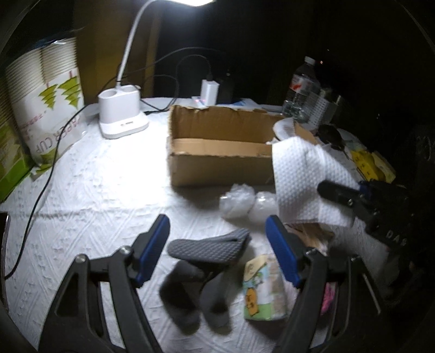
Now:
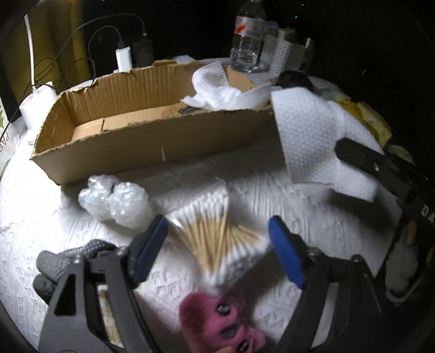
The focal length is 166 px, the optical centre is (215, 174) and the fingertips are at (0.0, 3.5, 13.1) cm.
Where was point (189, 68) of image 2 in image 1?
[273, 119]
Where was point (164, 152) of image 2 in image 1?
[271, 177]
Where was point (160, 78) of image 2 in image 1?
[254, 121]
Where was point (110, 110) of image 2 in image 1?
[210, 134]
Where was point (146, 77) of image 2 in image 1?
[246, 117]
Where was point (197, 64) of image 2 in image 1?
[279, 117]
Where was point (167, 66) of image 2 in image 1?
[261, 114]
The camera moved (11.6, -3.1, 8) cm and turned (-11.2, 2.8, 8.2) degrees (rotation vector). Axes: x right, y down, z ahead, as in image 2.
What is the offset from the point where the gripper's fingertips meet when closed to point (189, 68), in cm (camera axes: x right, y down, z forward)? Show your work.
Same point in image 1: (273, 119)
Lens distortion: too large to triangulate
Depth by eye ≈ 19.7 cm
Right of the camera ≈ -3.7 cm
Down from the camera ≈ -14.9 cm
Offset = (right, down, depth) - fingertips = (-3.7, -14.9, 19.7) - (0.0, 3.5, 13.1) = (-3.7, -18.4, 6.6) cm
Would the fingertips close on that exact spot? no
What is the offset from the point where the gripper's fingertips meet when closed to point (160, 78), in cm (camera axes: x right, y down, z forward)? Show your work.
Same point in image 1: (254, 121)
Lens distortion: too large to triangulate
Depth by eye ≈ 19.2 cm
Right of the camera ≈ -7.7 cm
Down from the camera ≈ -13.2 cm
Offset = (right, down, depth) - fingertips = (-7.7, -13.2, 19.2) - (0.0, 3.5, 13.1) = (-7.7, -16.7, 6.1) cm
Would the fingertips close on that exact spot? no
